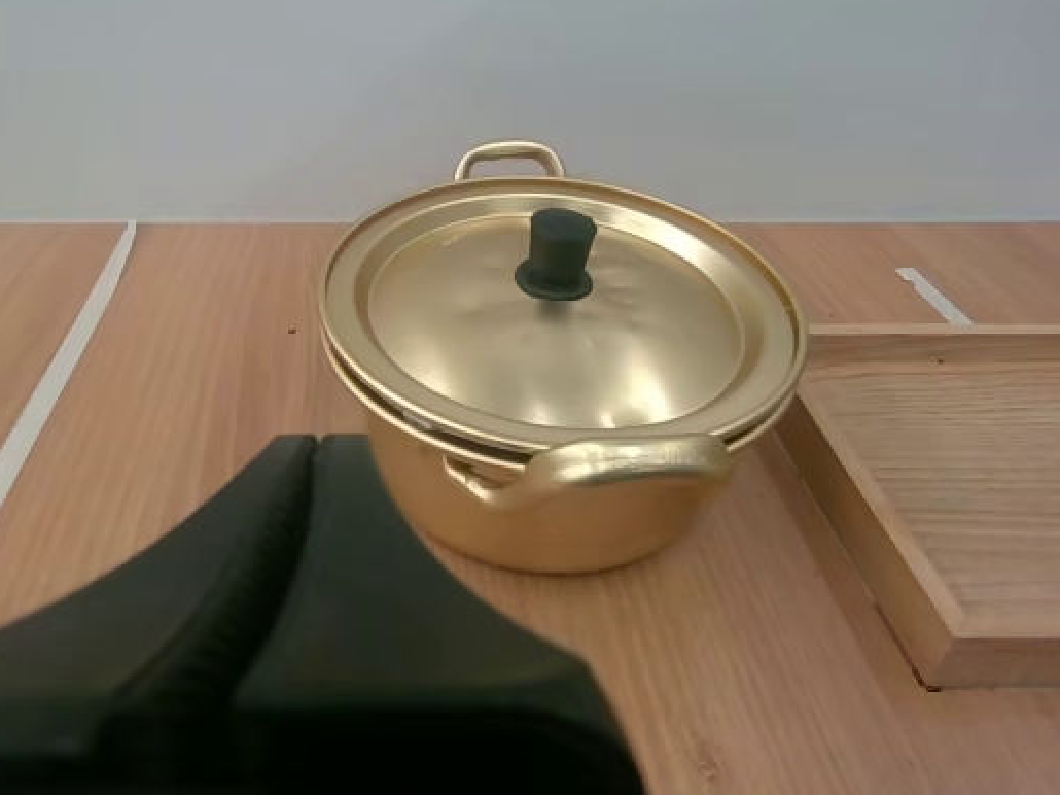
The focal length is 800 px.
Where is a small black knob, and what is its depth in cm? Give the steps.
Location: (558, 254)
Endpoints: (551, 300), (561, 208)
Apparent span = √((561 − 551)² + (300 − 208)²) = 93 px
True span ≈ 3.3 cm
Depth = focal length × true span ÷ apparent span = 800 × 3.3 ÷ 93 = 28.4 cm
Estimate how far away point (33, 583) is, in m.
0.27
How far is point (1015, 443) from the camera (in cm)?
33.2
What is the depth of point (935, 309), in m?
0.44
